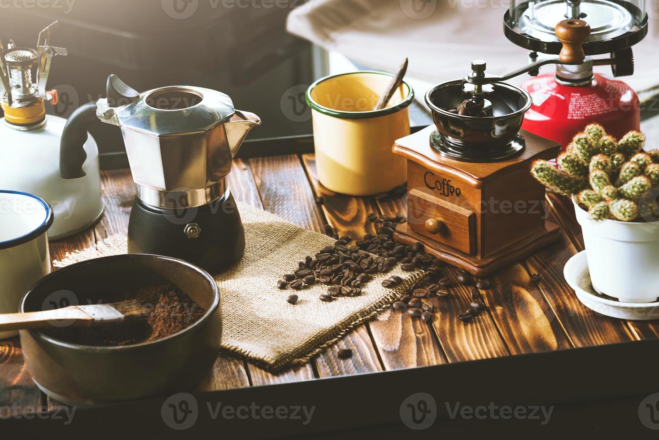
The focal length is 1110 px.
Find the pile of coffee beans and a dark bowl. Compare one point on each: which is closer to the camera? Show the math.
Pile of coffee beans: pixel (379, 260), depth ≈ 94.0 cm
Dark bowl: pixel (123, 361), depth ≈ 75.7 cm
Comparison: 75.7 < 94.0
Answer: dark bowl
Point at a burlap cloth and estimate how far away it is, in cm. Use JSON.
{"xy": [268, 303], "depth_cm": 89.6}
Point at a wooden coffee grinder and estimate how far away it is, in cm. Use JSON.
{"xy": [482, 169], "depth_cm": 89.1}
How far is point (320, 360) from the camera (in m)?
0.839
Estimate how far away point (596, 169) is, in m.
0.815
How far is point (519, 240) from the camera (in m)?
0.946
